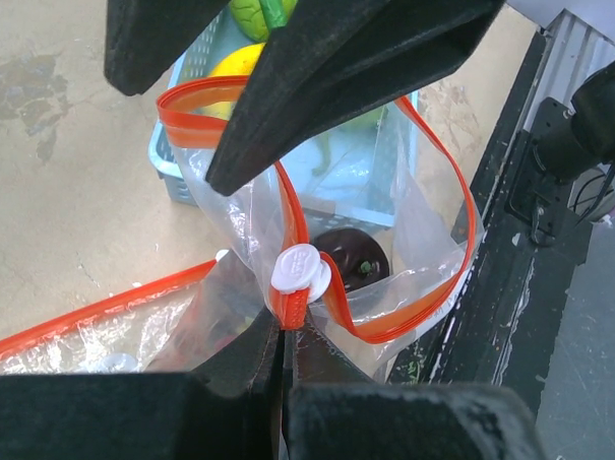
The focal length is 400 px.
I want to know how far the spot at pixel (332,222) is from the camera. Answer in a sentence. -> The depth of the spot at pixel (332,222) is 12in.
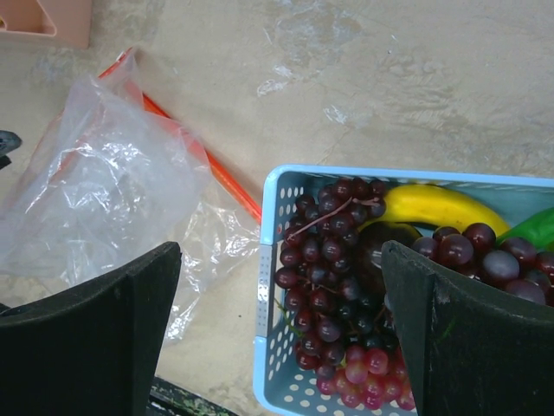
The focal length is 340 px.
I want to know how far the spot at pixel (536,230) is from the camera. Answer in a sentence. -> The depth of the spot at pixel (536,230) is 8in.
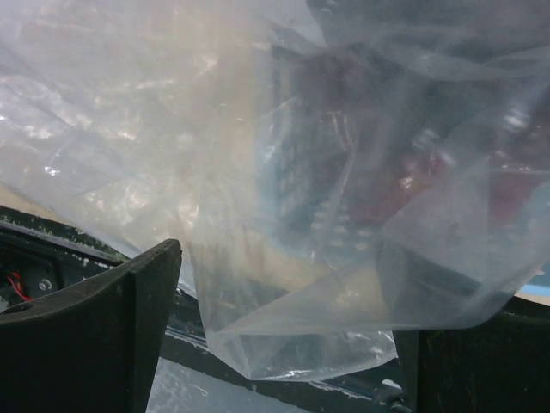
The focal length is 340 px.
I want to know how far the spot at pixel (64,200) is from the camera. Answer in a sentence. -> The depth of the spot at pixel (64,200) is 13in.
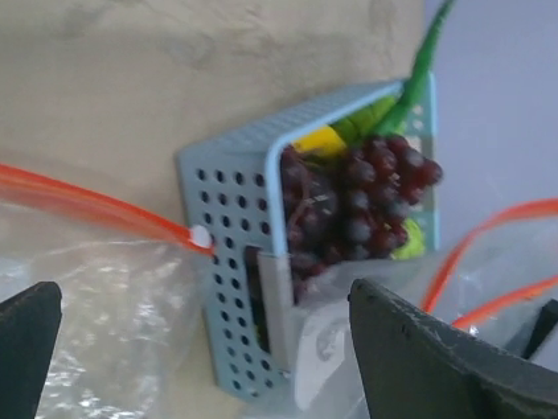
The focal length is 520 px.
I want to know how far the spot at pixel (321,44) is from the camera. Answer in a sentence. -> The depth of the spot at pixel (321,44) is 19in.
